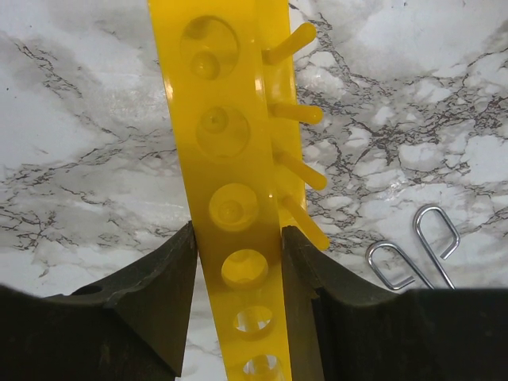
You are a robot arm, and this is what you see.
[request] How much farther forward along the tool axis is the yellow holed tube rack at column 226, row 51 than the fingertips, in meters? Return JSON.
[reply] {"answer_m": 0.035}
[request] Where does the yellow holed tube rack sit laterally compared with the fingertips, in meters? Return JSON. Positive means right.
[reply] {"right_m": -0.005}
